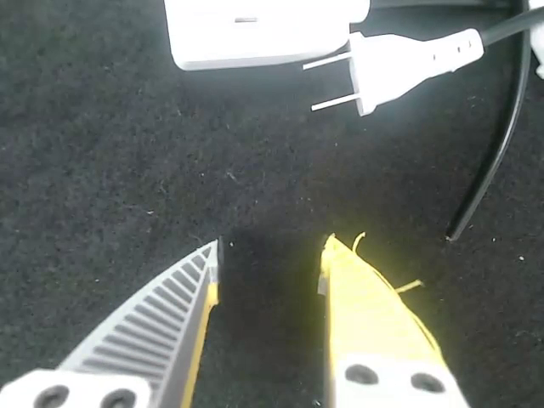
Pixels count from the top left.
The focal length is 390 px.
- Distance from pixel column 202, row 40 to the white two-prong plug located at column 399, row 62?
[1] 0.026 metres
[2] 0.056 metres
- 2
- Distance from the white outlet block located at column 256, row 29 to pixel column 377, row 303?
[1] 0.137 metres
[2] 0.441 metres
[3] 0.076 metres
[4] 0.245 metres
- 3
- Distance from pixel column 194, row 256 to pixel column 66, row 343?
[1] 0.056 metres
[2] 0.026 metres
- 1
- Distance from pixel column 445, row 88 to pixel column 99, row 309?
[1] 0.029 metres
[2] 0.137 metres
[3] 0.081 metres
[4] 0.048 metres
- 2
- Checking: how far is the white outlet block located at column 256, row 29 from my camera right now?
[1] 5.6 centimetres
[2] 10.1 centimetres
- 2
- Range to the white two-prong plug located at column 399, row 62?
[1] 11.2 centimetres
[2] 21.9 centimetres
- 1
